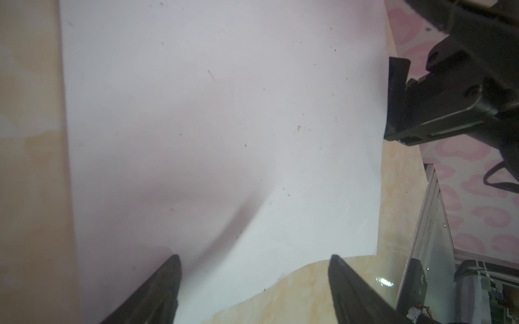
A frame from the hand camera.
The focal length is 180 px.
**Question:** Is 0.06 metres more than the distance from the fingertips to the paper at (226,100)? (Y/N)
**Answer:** N

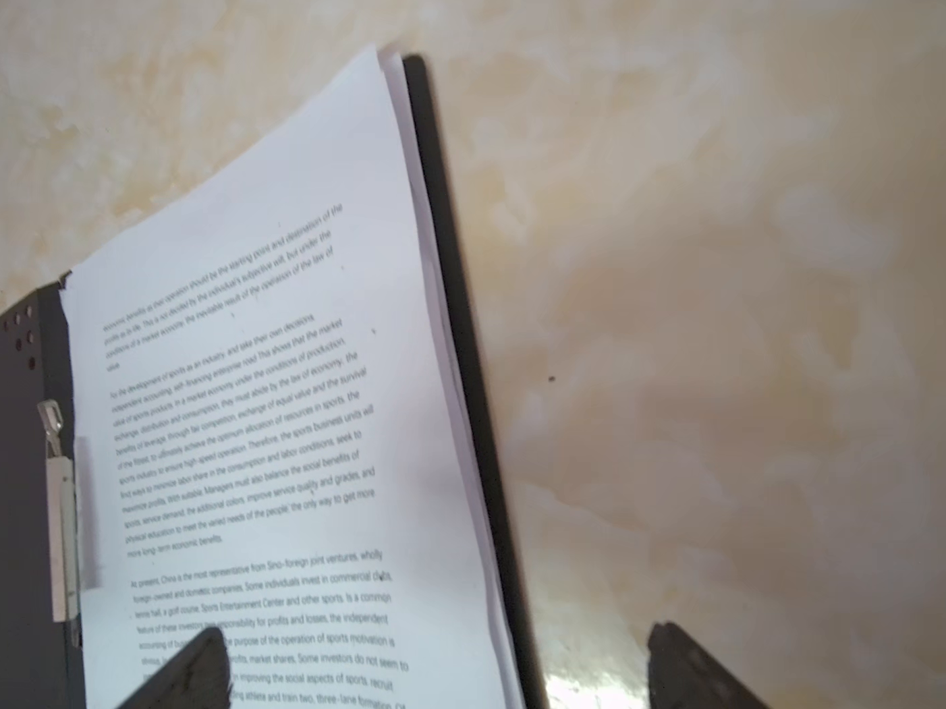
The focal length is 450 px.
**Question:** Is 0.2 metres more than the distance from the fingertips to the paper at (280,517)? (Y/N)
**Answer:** Y

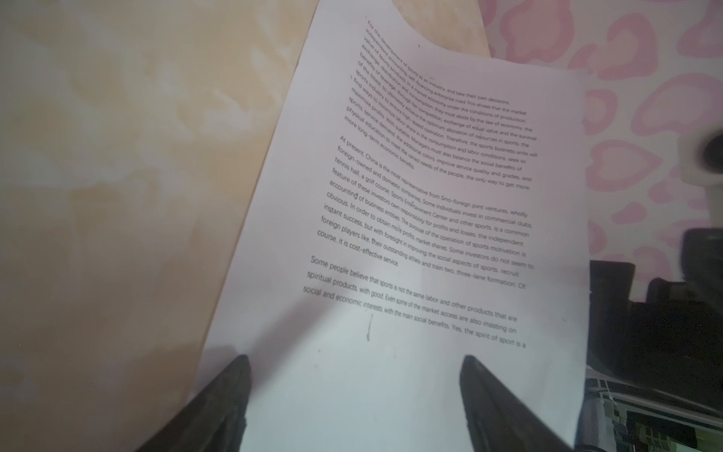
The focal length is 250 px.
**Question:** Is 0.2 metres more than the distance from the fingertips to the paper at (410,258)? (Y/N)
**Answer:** Y

